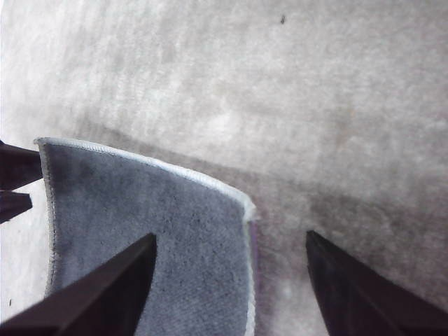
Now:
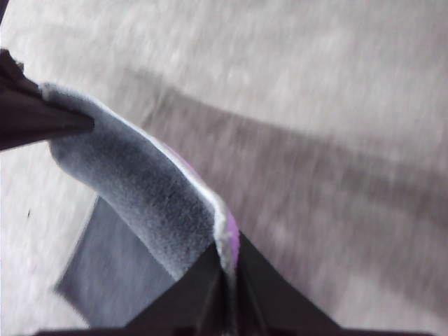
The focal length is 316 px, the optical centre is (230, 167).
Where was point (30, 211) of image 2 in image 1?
[11, 301]
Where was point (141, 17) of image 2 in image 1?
[77, 97]
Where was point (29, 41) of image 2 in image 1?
[3, 121]
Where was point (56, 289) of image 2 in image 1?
out of view
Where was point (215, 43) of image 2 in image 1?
[133, 126]
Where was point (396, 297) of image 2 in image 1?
out of view
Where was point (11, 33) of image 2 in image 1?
out of view
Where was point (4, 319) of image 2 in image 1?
out of view
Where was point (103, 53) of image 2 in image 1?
[53, 134]
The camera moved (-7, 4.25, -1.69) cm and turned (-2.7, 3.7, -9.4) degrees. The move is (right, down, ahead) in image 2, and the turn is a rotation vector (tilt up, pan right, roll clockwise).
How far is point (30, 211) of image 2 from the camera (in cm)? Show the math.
In image 1: (11, 301)
Lens distortion: small
Corrected for the turn = (11, 301) rotated by (2.7, -3.7, 9.4) degrees = (-35, 250)
Disparity in x = -35 − 30 = -65 px
Pixels from centre = -35 − 230 = -265 px
Depth = (focal length × move right − pixels from centre × move ahead) ÷ disparity = (316 × (-7) − (-265) × (-1.69)) ÷ (-65) = (-2212 − 447.85) ÷ (-65) = -2659.85 ÷ (-65) = 40.9 cm
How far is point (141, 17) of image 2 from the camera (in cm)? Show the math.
In image 1: (77, 97)
Lens distortion: small
Corrected for the turn = (77, 97) rotated by (2.7, -3.7, 9.4) degrees = (64, 52)
Disparity in x = 64 − 141 = -77 px
Pixels from centre = 64 − 230 = -166 px
Depth = (focal length × move right − pixels from centre × move ahead) ÷ disparity = (316 × (-7) − (-166) × (-1.69)) ÷ (-77) = (-2212 − 280.54) ÷ (-77) = -2492.54 ÷ (-77) = 32.4 cm
